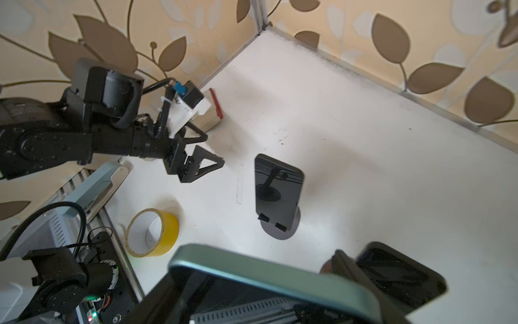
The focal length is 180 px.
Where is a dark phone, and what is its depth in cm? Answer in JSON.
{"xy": [279, 178], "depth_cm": 24.4}
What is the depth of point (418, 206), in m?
0.35
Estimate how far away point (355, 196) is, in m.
0.37
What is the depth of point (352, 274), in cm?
7.5
